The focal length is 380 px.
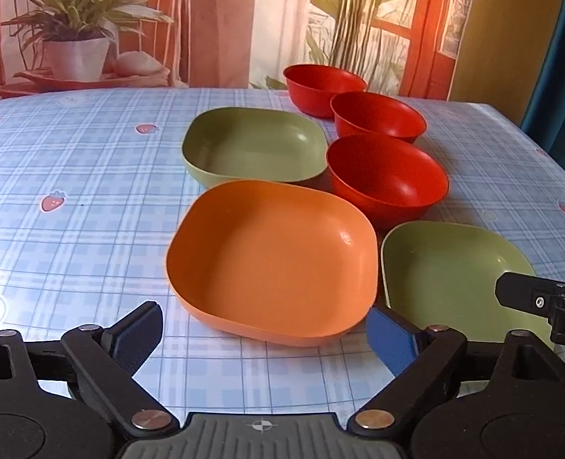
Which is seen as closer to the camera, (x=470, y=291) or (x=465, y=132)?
(x=470, y=291)

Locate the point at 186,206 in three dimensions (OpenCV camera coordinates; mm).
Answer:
(-84, -20, 326)

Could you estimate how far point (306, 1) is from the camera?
1.770ft

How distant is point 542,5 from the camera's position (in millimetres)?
534

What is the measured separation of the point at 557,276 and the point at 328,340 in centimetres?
27.2

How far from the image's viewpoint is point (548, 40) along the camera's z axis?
0.582 m

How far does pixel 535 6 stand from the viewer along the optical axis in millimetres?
540

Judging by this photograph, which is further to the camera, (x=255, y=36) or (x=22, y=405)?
(x=255, y=36)

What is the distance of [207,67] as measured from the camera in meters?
0.615

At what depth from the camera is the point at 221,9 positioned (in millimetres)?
540

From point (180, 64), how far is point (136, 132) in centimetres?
26.0

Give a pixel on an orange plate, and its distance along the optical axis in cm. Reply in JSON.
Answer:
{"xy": [275, 255], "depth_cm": 28.9}

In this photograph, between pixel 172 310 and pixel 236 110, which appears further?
pixel 236 110

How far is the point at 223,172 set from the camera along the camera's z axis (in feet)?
1.199

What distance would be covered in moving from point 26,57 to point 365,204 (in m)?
0.670

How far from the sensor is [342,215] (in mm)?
301

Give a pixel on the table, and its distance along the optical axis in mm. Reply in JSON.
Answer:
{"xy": [41, 180], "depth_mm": 330}

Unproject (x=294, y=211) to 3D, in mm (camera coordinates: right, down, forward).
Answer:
(10, -15, 312)

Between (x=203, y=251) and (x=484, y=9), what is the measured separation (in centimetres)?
65.6
